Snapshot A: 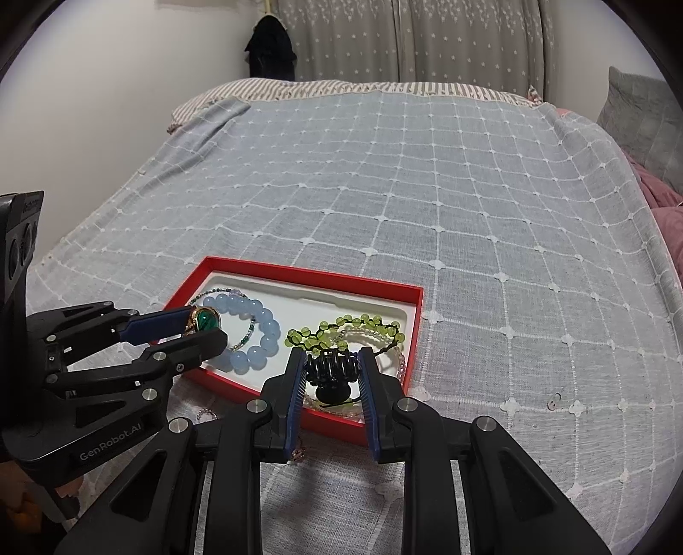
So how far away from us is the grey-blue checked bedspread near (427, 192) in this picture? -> 0.39 m
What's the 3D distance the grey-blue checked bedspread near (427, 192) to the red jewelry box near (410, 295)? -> 0.29 m
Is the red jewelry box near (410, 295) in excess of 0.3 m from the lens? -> no
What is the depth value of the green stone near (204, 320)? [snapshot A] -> 0.15 m
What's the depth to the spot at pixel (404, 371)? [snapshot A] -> 0.14 m
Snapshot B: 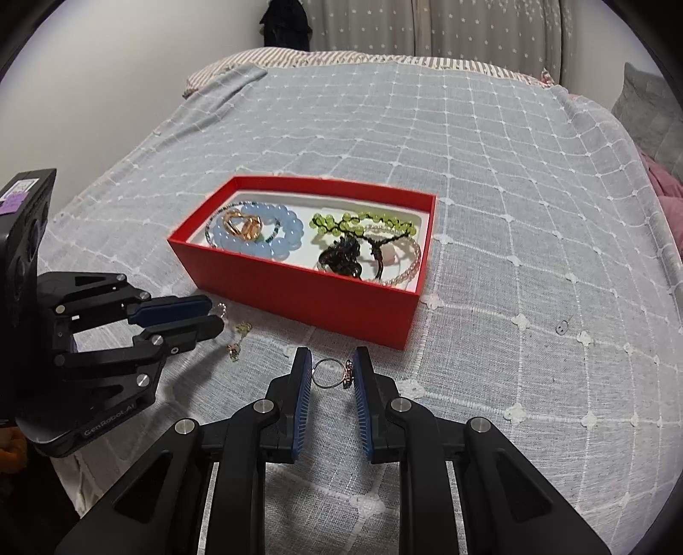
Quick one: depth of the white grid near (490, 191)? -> 0.28 m
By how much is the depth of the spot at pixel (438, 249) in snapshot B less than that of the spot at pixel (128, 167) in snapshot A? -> 0.79 m
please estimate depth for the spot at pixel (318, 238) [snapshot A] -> 0.31 m
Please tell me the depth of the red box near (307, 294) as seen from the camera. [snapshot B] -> 0.15 m
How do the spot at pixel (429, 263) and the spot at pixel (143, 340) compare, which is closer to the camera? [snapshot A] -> the spot at pixel (143, 340)
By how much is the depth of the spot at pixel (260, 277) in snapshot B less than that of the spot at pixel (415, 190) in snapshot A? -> 0.23 m
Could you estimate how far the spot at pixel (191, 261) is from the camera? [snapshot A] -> 0.31 m
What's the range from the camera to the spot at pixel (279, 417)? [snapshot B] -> 0.08 m
